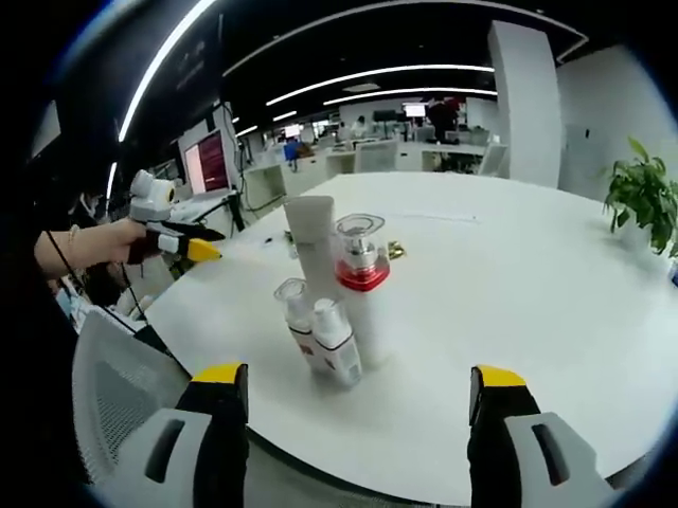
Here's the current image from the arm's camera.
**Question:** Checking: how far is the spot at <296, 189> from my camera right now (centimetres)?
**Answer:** Maybe 303.2 centimetres.

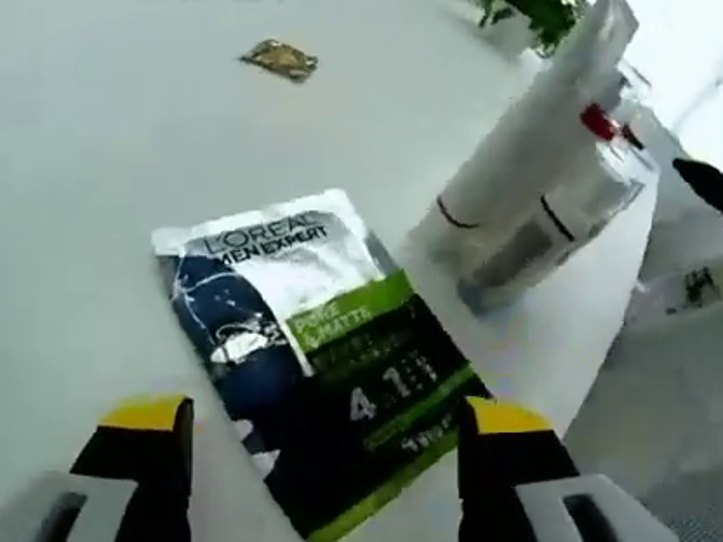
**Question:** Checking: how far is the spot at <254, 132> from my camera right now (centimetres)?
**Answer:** Maybe 22.7 centimetres.

